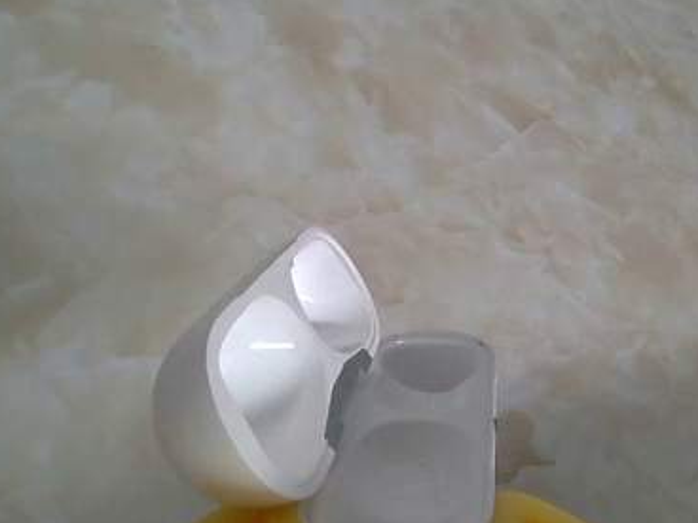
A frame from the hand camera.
The point at column 672, row 103 vs the point at column 215, row 470: is the first one farther from the camera? yes
what depth is the point at column 346, row 129 at
I need it in metres. 0.351 m
between the point at column 57, row 270 and the point at column 349, row 230 which is further from camera the point at column 349, row 230
